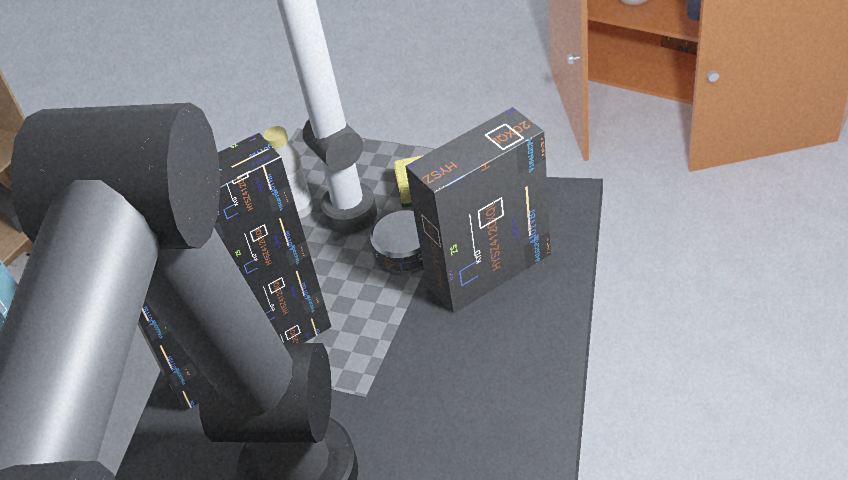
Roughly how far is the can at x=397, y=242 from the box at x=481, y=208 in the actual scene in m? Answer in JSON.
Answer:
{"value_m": 0.17}
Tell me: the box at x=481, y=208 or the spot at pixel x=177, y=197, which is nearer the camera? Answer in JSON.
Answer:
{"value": "spot at pixel x=177, y=197"}
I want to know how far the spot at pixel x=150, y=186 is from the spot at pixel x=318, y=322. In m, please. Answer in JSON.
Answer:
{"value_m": 0.63}
